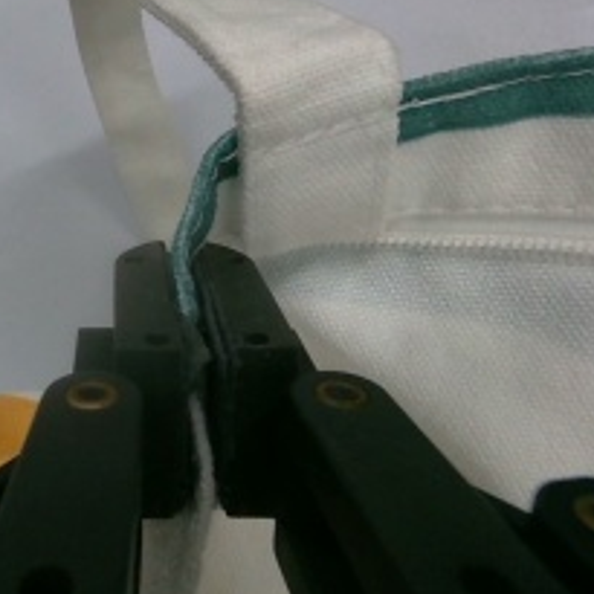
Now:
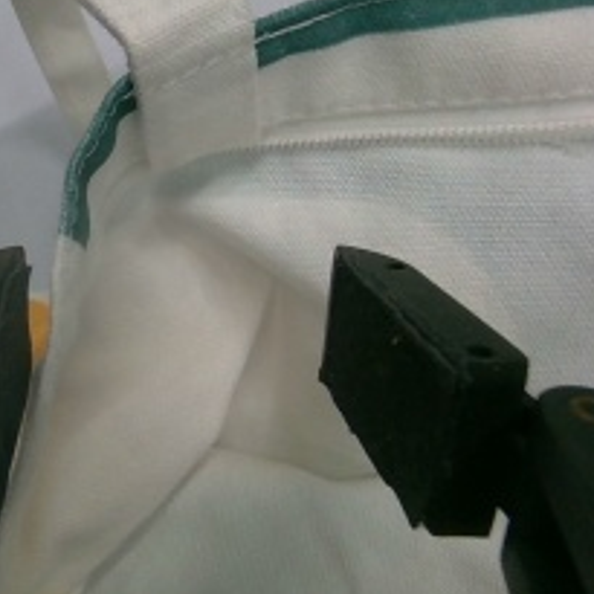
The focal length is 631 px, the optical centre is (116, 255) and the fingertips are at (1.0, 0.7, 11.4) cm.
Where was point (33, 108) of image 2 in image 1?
[80, 144]
